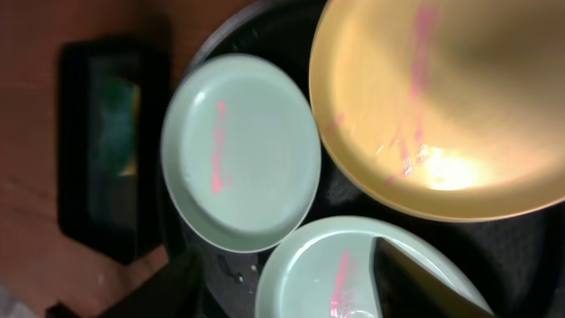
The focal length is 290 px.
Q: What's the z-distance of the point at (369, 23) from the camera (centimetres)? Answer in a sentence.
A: Along the camera's viewing axis, the point at (369, 23) is 21.2 cm out.
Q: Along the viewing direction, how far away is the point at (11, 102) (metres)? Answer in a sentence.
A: The depth of the point at (11, 102) is 0.554 m.
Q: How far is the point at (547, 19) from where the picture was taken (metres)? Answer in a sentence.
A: From the viewpoint of this photo, the point at (547, 19) is 0.172 m away.
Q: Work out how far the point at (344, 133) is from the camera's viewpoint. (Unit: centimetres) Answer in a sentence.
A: The point at (344, 133) lies at roughly 23.6 cm from the camera.
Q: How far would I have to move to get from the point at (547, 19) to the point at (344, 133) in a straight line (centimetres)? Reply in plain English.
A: Straight-line distance, the point at (547, 19) to the point at (344, 133): 13.9 cm.
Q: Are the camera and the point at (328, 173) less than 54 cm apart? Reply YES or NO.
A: YES
